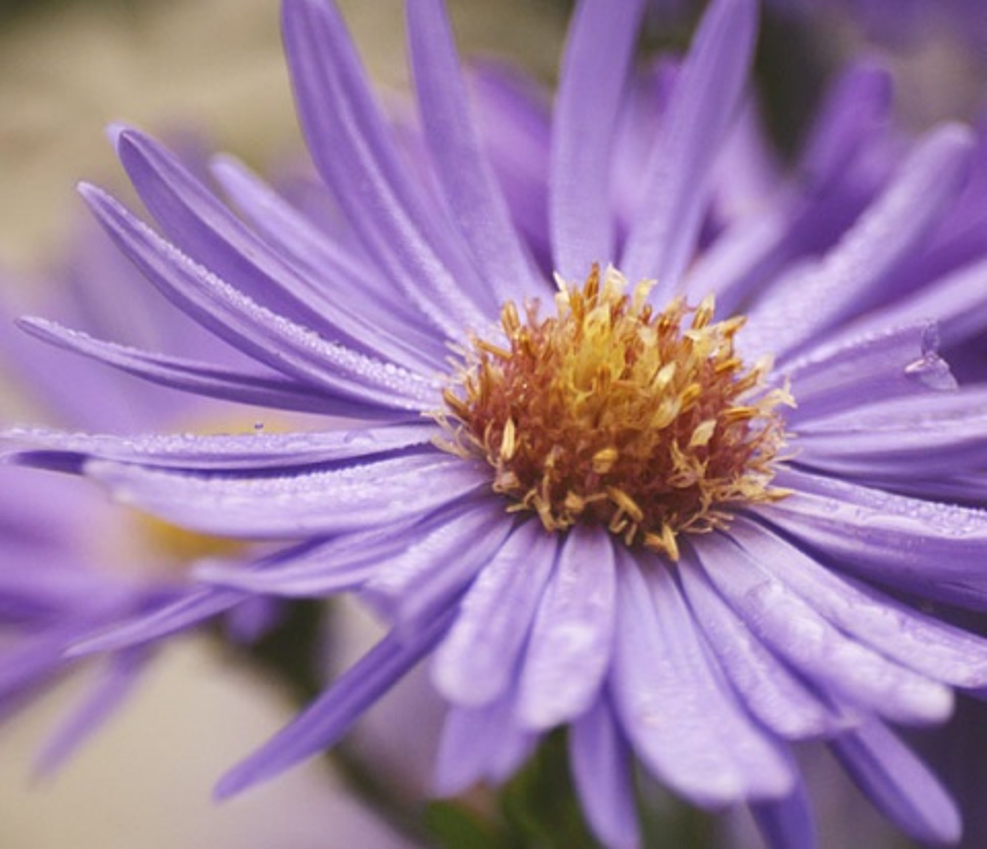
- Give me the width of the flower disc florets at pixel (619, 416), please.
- 0.012 m.
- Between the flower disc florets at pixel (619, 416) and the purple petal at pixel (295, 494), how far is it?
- 0.016 m.
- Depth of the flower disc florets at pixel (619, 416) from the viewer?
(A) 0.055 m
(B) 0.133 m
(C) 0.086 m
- (C)
